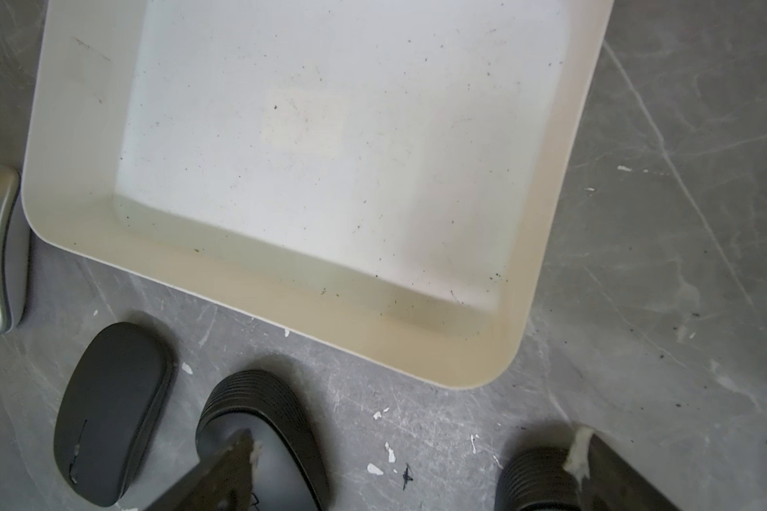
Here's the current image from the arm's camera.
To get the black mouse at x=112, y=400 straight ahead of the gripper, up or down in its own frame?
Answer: down
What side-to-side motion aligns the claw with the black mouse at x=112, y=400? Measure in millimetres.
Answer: left: 183 millimetres
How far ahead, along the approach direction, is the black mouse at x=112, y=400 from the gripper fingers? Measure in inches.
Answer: 3.2 inches
